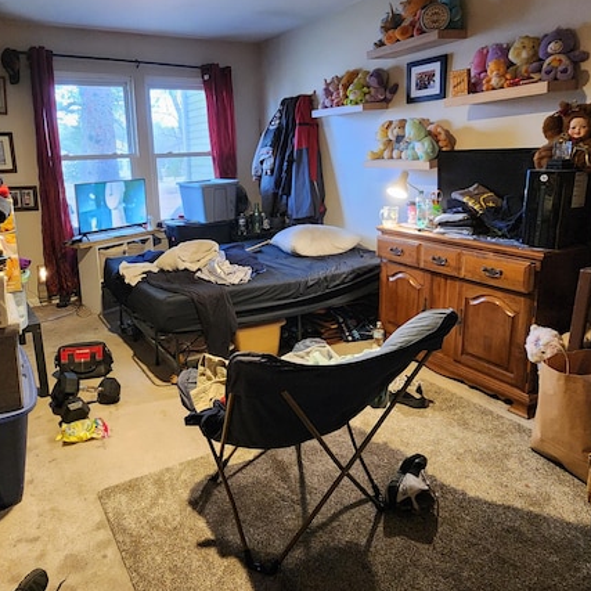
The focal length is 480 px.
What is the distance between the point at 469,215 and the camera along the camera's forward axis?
3.01 m

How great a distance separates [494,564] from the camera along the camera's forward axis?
1.74 meters

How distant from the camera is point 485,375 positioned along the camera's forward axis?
2841 millimetres

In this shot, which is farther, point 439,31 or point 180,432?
point 439,31

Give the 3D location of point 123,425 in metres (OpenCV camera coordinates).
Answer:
(-0.91, 0.68, 2.47)

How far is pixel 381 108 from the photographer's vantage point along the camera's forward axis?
12.3 feet

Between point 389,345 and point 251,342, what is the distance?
5.26 feet

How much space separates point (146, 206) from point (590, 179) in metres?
3.74

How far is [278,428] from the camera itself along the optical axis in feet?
5.11

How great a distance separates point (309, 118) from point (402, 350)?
3.47m

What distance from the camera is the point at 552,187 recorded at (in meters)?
2.46

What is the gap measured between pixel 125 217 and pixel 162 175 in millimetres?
700

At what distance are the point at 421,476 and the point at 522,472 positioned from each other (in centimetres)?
47

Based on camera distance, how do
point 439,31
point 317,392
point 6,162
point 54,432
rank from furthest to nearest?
point 6,162, point 439,31, point 54,432, point 317,392

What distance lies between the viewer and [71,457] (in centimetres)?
221

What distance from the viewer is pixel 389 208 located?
145 inches

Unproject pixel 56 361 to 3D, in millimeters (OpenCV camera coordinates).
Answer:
(-1596, 439, 3036)

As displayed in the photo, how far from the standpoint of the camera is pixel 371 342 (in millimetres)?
3483

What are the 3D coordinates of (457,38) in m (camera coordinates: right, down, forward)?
(1.02, -1.64, 3.05)

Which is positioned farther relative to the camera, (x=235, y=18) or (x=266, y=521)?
(x=235, y=18)

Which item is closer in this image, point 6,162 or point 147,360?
point 147,360

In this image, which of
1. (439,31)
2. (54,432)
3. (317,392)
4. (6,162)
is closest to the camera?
(317,392)

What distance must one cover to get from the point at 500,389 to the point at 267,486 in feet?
4.72
